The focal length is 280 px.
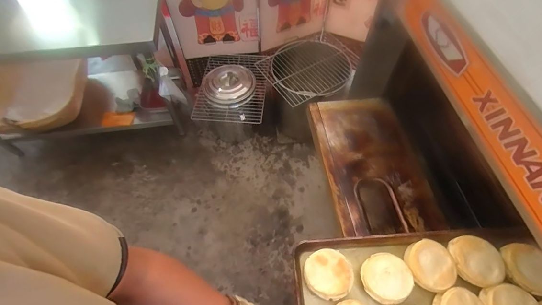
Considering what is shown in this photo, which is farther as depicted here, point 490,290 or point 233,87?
point 233,87

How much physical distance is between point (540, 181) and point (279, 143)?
1.551 meters

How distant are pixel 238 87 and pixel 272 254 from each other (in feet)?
3.136

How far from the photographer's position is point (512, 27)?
49.1cm

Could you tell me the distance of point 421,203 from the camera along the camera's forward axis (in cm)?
74.4

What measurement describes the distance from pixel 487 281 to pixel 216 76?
1543 millimetres

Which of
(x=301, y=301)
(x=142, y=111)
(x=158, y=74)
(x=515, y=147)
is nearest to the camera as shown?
(x=515, y=147)

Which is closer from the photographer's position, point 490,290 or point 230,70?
point 490,290

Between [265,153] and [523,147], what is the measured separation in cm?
151.9

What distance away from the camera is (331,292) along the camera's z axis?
59.0cm

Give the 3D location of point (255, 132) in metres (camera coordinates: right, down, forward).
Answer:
(-0.108, -0.137, 1.927)

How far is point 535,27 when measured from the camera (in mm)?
499

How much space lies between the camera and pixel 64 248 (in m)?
0.271

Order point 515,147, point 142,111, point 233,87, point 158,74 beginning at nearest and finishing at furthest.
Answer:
1. point 515,147
2. point 158,74
3. point 233,87
4. point 142,111

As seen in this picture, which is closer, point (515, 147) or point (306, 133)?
point (515, 147)

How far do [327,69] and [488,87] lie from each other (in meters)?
1.259

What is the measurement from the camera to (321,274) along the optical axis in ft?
1.985

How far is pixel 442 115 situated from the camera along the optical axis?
0.817m

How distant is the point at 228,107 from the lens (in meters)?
1.616

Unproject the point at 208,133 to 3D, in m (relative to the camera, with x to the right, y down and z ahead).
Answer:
(-0.440, -0.137, 1.964)

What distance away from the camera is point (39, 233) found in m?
0.247

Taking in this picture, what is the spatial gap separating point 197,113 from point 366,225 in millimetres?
1188

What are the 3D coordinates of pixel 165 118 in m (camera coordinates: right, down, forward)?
(-0.689, -0.221, 1.830)
